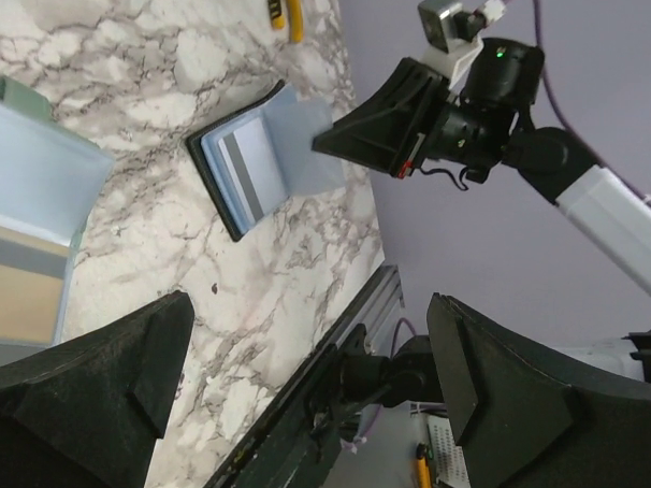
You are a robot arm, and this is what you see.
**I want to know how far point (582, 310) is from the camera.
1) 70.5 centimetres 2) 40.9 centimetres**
1

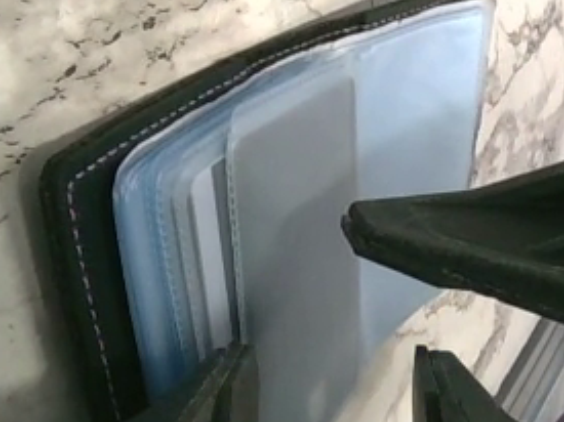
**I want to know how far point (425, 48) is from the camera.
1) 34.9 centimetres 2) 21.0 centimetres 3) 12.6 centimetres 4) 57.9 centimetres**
2

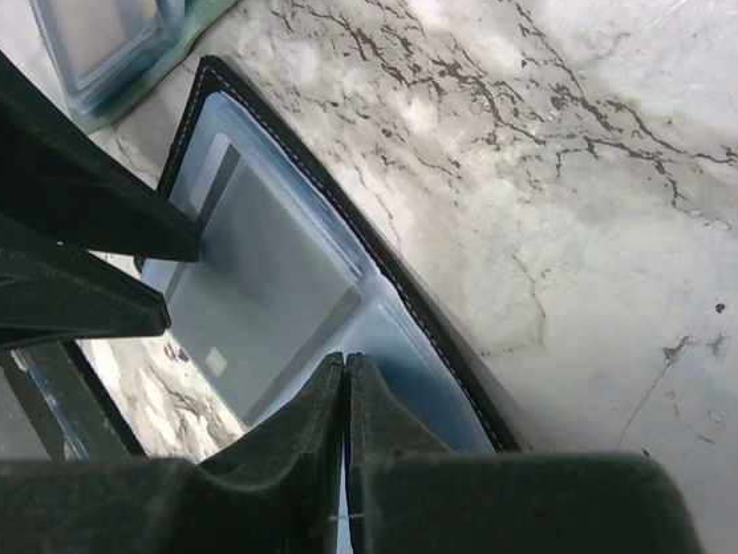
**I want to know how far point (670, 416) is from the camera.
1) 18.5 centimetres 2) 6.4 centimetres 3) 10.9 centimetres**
3

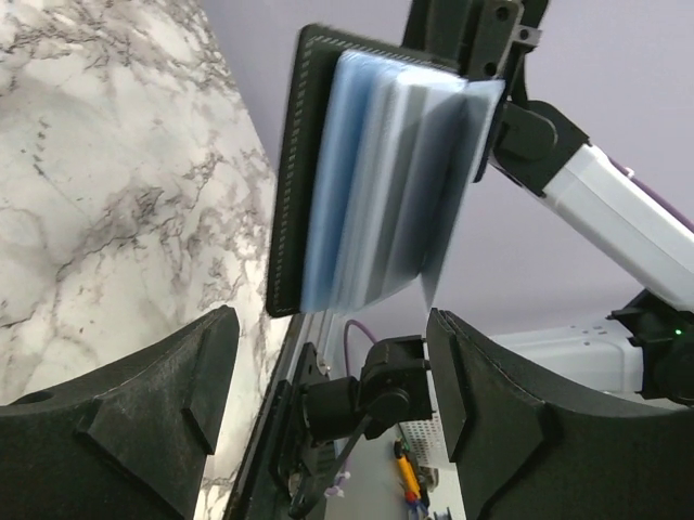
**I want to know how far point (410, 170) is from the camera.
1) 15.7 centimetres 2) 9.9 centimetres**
1

